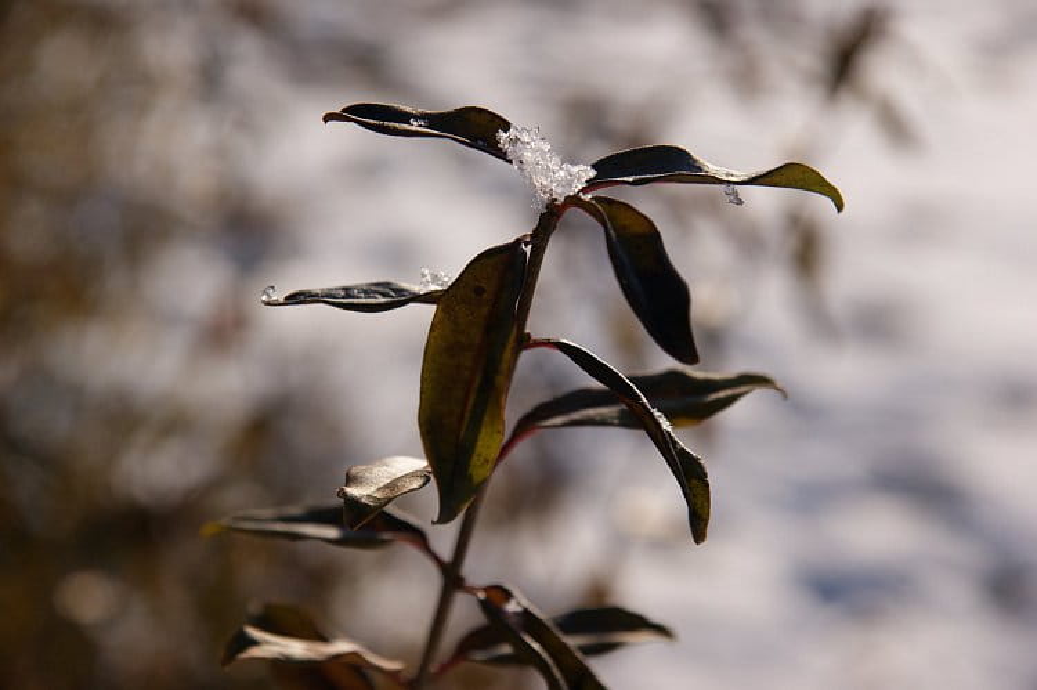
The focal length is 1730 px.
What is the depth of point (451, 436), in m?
0.238
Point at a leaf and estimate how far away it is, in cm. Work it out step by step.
Position in the image: (470, 374)
Edges: (445, 520), (495, 246)
Size in the image = √((495 − 445)² + (520 − 246)²) = 279 px
Actual size ≈ 3.9 cm
Distance = focal length × actual size ÷ size in the image = 1730 × 3.9 ÷ 279 = 24.2 cm
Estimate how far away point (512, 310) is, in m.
0.242
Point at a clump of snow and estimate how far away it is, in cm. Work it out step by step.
Position in the image: (542, 166)
Edges: (501, 130), (575, 192)
Size in the image = √((575 − 501)² + (192 − 130)²) = 97 px
Actual size ≈ 1.4 cm
Distance = focal length × actual size ÷ size in the image = 1730 × 1.4 ÷ 97 = 25.0 cm
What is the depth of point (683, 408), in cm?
28.8
